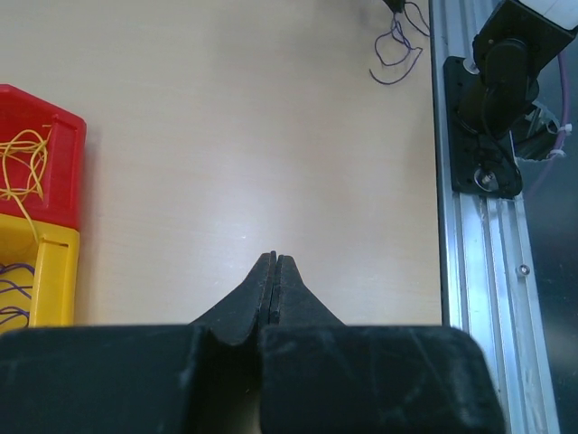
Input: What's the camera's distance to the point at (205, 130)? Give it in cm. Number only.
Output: 38.8
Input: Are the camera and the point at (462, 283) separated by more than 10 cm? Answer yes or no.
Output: Yes
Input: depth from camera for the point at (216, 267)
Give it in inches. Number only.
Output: 12.8
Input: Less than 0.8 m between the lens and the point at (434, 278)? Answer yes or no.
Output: Yes
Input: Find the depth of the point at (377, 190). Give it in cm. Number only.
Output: 37.3
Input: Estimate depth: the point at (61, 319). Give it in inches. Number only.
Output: 10.3
